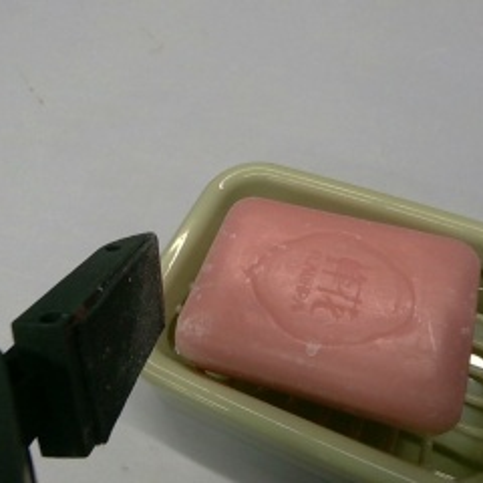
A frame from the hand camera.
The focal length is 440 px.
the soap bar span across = 2.0 inches.
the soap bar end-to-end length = 3.0 inches.
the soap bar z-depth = 4.5 inches.
